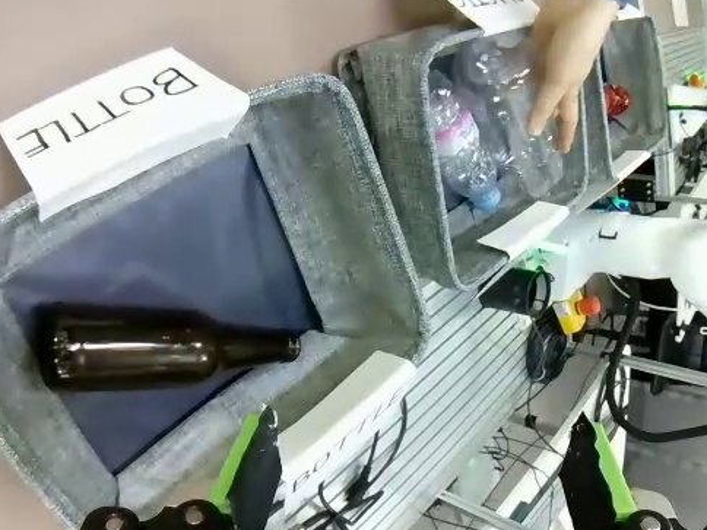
(1) Could you estimate how far the brown bottle near x=151, y=355 is from the camera?
Solution: about 0.314 m
(2) the depth at the spot at pixel x=414, y=459?
Solution: about 0.833 m
(3) distance camera the BOTTLE basket near x=367, y=237
Solution: about 0.389 m
(4) In this picture, how far from the camera is the spot at pixel x=459, y=247?
Solution: about 0.530 m
(5) How far are the BOTTLE basket near x=367, y=237 and the spot at pixel x=476, y=82 from each other?
Solution: about 0.248 m
(6) Estimate the distance between the camera and the spot at pixel x=402, y=257.
Solution: about 0.377 m
(7) Under 0.35 m from the camera, the spot at pixel x=476, y=82? (Y/N)
Solution: N
(8) What's the extra depth of the spot at pixel x=528, y=435 beyond the spot at pixel x=181, y=260?
Solution: about 0.672 m
